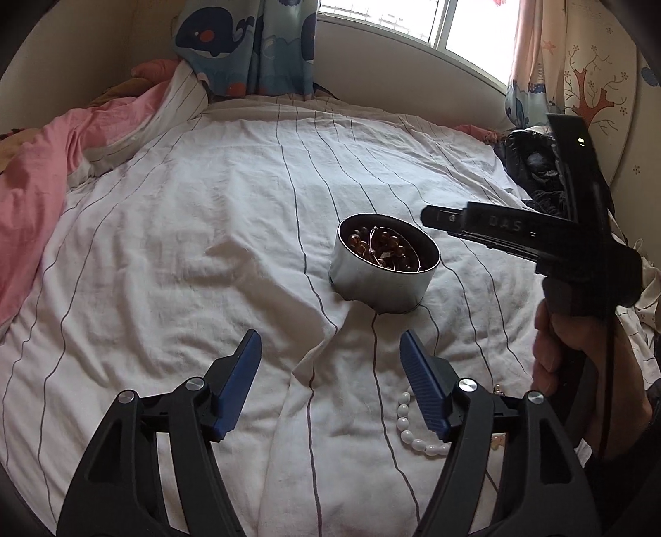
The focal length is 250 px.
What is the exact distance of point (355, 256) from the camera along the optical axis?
7.75 inches

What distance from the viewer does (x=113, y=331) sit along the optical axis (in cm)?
13.4

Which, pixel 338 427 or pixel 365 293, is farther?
pixel 365 293

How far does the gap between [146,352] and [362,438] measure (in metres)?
0.15

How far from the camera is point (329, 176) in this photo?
410 mm

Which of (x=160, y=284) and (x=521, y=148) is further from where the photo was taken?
(x=521, y=148)

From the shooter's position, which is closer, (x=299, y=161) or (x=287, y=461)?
(x=287, y=461)

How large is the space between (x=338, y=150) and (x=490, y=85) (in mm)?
1156

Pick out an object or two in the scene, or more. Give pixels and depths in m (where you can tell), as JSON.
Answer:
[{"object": "striped white bedsheet", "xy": [206, 215], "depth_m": 0.237}, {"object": "pink blanket", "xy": [37, 174]}, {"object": "thin silver bangle", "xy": [413, 257]}, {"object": "white bead bracelet", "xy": [405, 432]}, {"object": "amber bead bracelet", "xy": [383, 247]}, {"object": "round metal tin", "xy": [381, 284], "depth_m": 0.198}]

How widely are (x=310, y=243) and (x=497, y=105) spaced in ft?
4.77

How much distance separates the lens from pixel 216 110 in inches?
23.44

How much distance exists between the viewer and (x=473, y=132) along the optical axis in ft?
3.05

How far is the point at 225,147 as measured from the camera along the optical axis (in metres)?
0.44

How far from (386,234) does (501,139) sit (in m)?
1.14

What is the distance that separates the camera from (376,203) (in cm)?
35.1

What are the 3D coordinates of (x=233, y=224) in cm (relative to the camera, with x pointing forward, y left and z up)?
(21.9, 8.6, 4.1)

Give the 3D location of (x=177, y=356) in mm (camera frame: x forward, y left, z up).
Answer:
(136, 98, -56)

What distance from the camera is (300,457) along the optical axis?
110 mm
